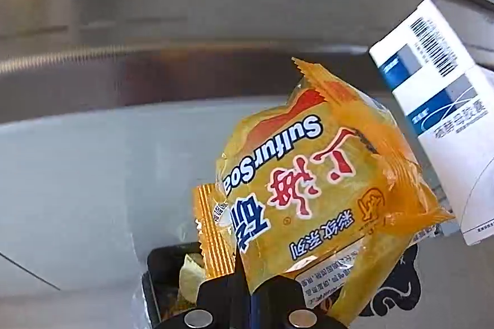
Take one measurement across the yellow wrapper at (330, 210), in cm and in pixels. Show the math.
Actual size ~ 6.8 cm
Edge pixels: (234, 128), (395, 266)
Size in pixels = sqrt((395 - 234)**2 + (266 - 128)**2) = 212 px
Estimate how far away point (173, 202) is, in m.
0.357
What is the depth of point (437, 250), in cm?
112.8
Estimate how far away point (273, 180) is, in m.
0.103
